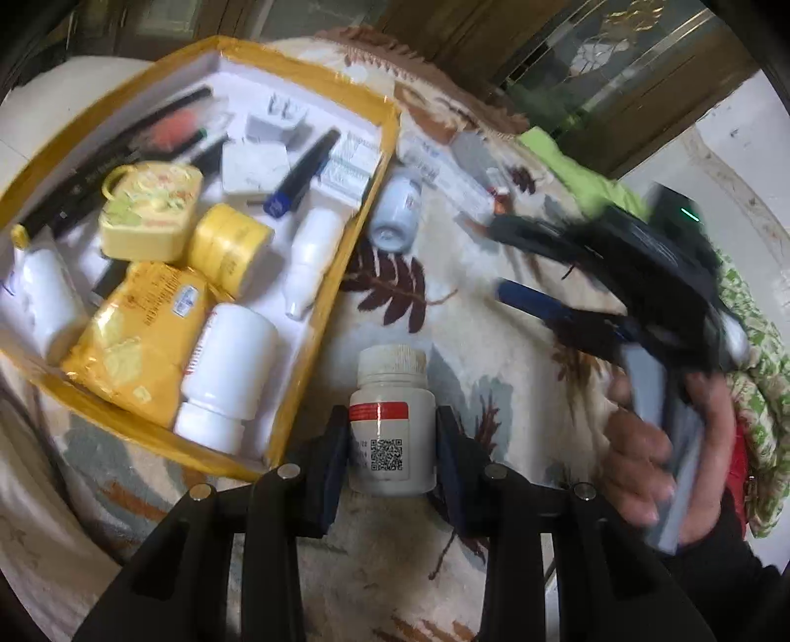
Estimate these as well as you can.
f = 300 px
(1) Does the white pill bottle fit in 13 mm of space side to side?
Solution: no
(2) Straight-line distance, the leaf-patterned blanket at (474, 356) to the yellow-edged box at (335, 279)? (Unit: millimeters)
Solution: 125 mm
